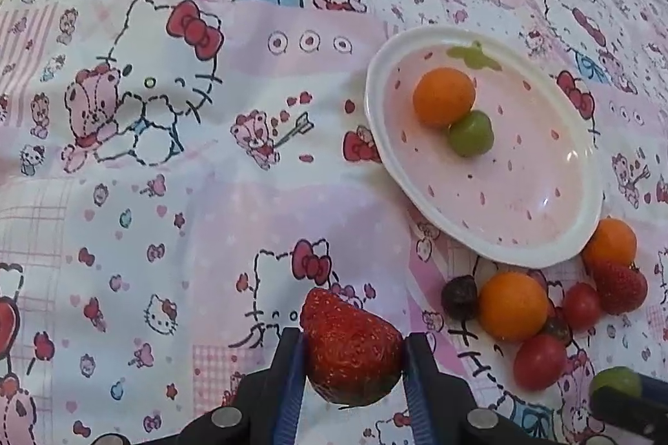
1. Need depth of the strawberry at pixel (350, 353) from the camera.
110 mm
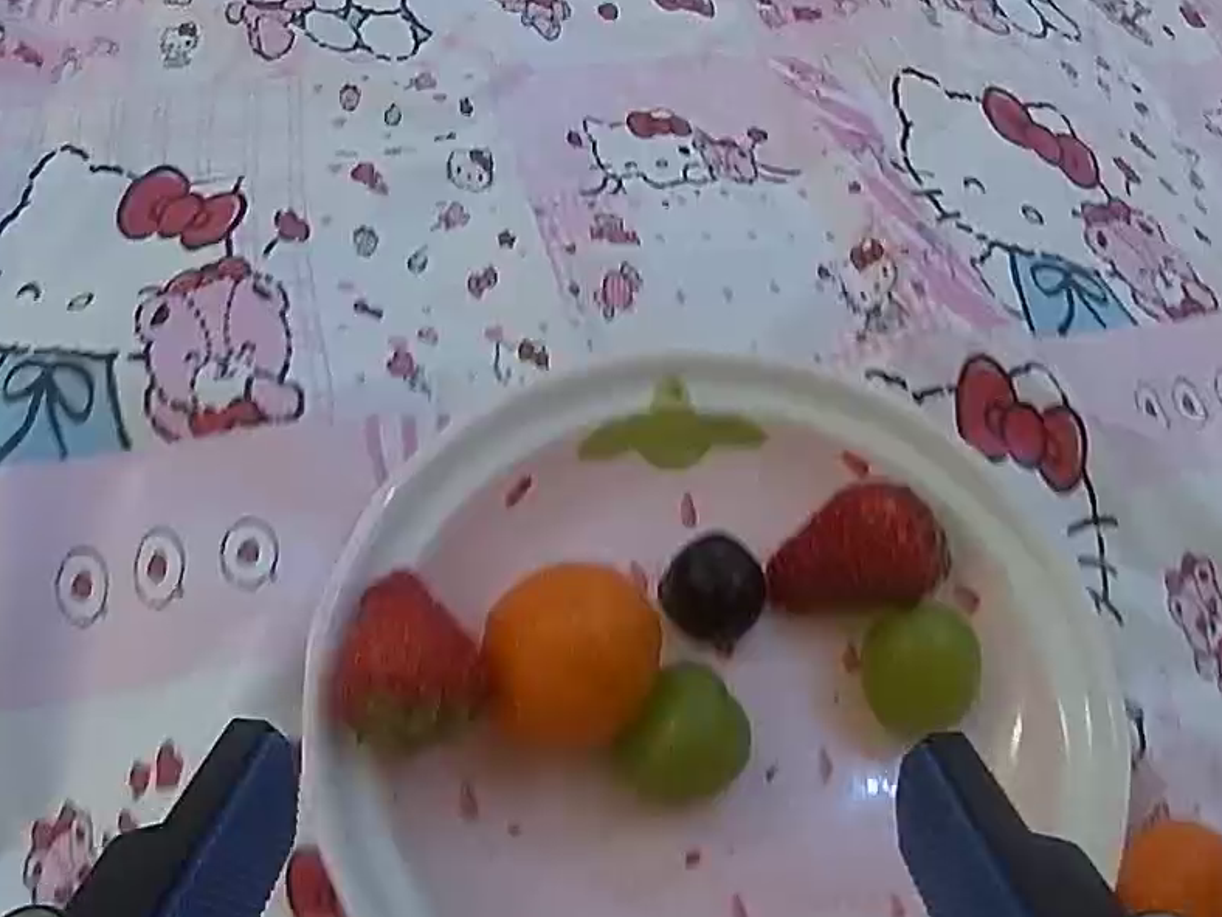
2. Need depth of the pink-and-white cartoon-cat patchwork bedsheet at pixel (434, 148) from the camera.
304 mm
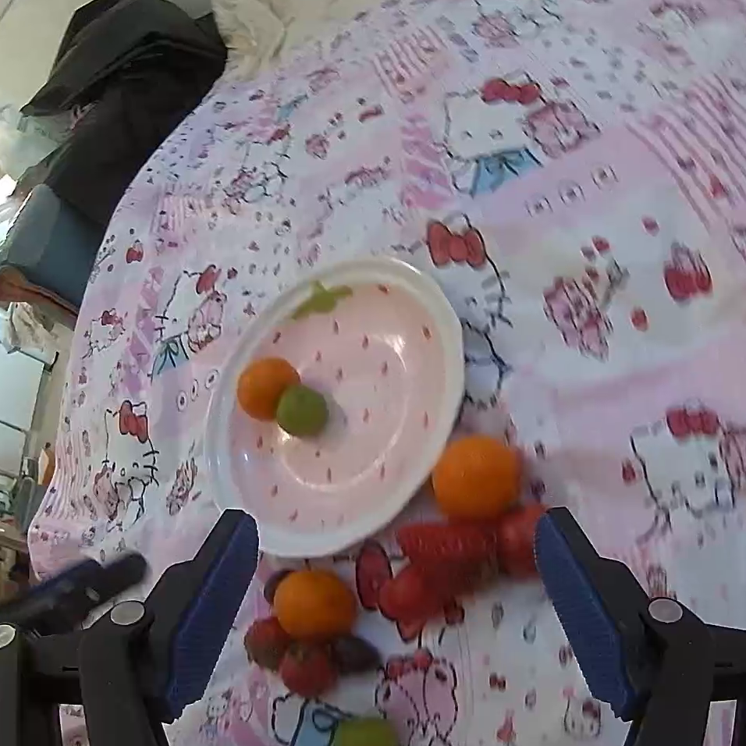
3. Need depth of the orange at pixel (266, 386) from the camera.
305 mm
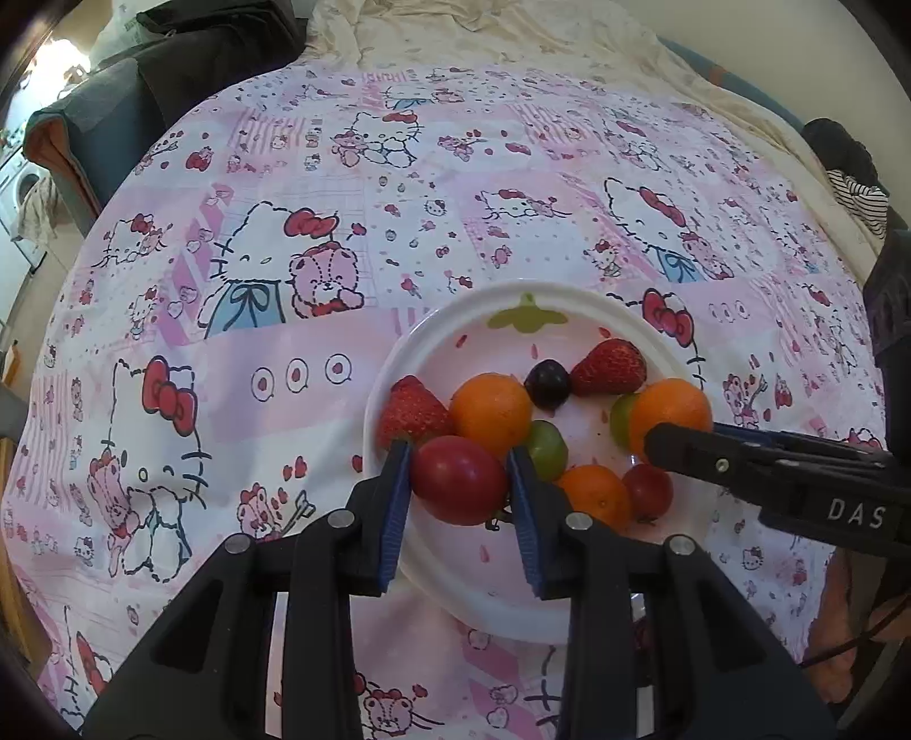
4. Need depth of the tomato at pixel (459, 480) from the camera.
103 mm
